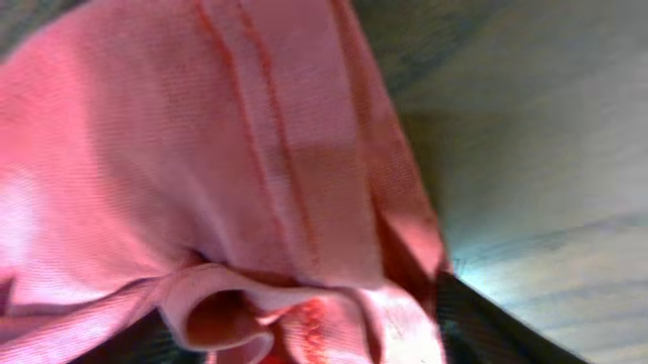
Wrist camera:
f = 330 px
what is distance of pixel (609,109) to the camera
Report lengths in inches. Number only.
2.8
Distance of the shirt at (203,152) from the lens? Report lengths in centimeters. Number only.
7.5
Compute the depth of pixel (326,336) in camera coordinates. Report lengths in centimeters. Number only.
9.5
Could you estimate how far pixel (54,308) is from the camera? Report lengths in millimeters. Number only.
96
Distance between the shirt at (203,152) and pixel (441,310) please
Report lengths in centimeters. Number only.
7.3
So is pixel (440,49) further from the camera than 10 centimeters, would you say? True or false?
False
